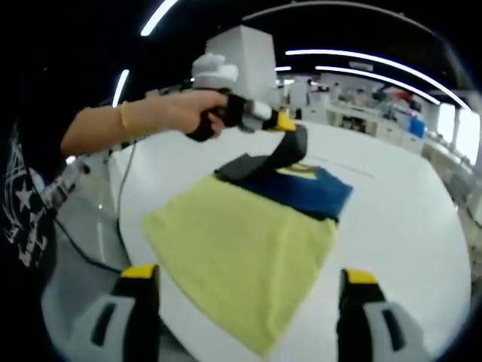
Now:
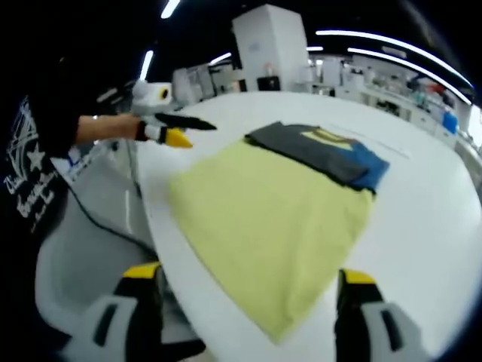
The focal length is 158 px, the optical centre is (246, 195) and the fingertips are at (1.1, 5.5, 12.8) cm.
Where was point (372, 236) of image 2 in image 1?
[337, 260]
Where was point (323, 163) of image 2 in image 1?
[288, 195]
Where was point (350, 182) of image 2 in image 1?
[314, 213]
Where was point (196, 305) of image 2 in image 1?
[183, 329]
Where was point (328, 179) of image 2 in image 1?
[293, 212]
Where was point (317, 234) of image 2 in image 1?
[286, 265]
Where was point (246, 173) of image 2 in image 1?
[217, 210]
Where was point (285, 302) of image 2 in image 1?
[264, 323]
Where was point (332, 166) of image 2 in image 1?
[297, 198]
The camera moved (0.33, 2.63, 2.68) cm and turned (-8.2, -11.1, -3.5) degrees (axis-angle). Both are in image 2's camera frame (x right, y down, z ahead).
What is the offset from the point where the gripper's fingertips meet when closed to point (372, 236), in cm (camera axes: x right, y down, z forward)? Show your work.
In image 1: (337, 260)
Lens distortion: too large to triangulate
Depth ≈ 15.6 cm
Right of the camera ≈ 16.7 cm
Down from the camera ≈ 5.4 cm
Offset = (right, down, depth) - fingertips = (16.7, 5.4, 15.6) - (1.1, 5.5, 12.8) = (15.6, -0.1, 2.8) cm
Would the fingertips close on that exact spot? no
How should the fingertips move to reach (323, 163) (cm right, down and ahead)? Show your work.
In image 1: (288, 195)
Lens distortion: too large to triangulate
Depth ≈ 27.6 cm
Right of the camera ≈ 14.9 cm
Down from the camera ≈ -6.3 cm
Offset = (right, down, depth) - fingertips = (14.9, -6.3, 27.6) - (1.1, 5.5, 12.8) = (13.8, -11.8, 14.8) cm
Would the fingertips close on that exact spot? no
